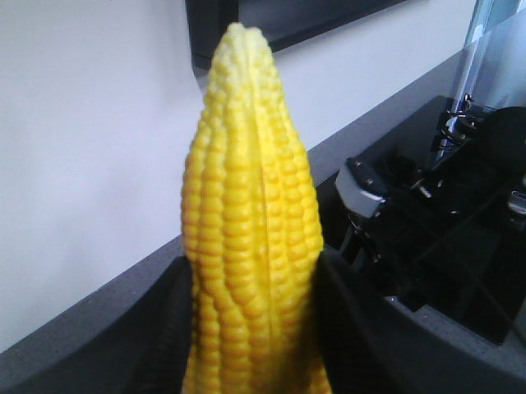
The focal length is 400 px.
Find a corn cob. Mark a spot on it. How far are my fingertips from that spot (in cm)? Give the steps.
Where the fingertips would meet: at (254, 280), depth ≈ 12.0 cm
Corn cob: at (252, 229), depth ≈ 10.5 cm
Forward = object depth - fingertip depth = 10.5 - 12.0 = -1.5 cm
Right of the fingertips ≈ 0.0 cm
Down from the fingertips ≈ -1.7 cm
Straight-line distance = √(forward² + right² + down²) = √((-1.5)² + 0.0² + (-1.7)²) = 2.3 cm
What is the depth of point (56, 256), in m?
0.51
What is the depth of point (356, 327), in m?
0.08
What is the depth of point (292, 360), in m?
0.11
